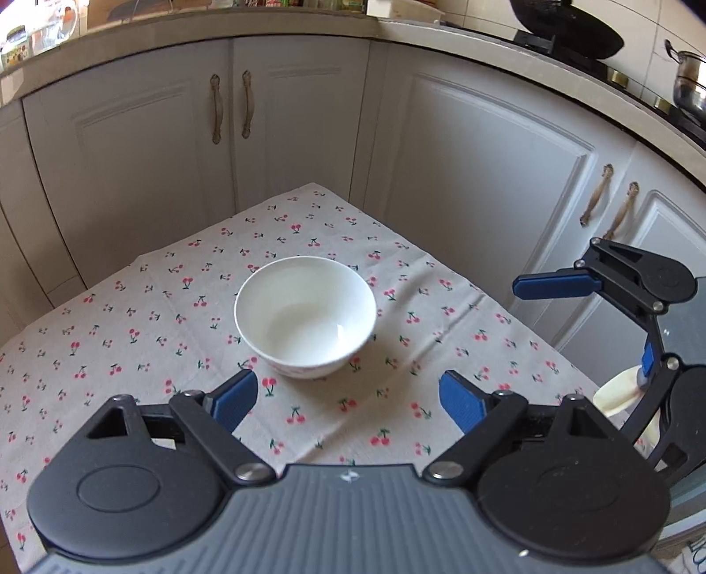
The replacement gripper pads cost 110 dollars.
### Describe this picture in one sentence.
Black and blue robot grippers are held over a table with a cherry-patterned cloth and a bowl on it, in a kitchen with pale cabinets.

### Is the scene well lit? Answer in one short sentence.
Yes, the scene is lit well enough to see things clearly.

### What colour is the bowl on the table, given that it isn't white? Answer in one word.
White.

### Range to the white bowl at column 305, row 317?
The estimated depth of the white bowl at column 305, row 317 from the camera is 30 cm.

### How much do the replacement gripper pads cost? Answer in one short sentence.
They cost 110 dollars.

